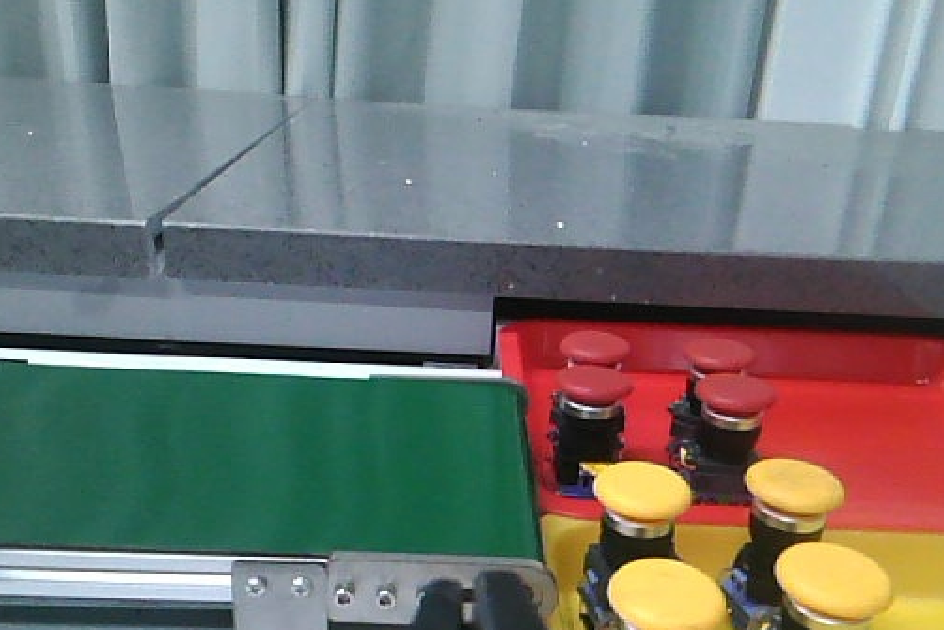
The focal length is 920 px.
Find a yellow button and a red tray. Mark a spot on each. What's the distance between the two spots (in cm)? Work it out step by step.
Yellow button: pixel (662, 597), depth ≈ 30.4 cm
Red tray: pixel (937, 441), depth ≈ 57.4 cm
Offset in the image plane ≈ 22.8 cm
Depth offset = 57.4 - 30.4 = 27.0 cm
Total distance = √(offset in the image plane² + depth offset²) = √(22.8² + 27.0²) = 35.3 cm
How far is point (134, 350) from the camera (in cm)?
65.0
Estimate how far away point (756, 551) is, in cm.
38.6
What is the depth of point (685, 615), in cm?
29.6
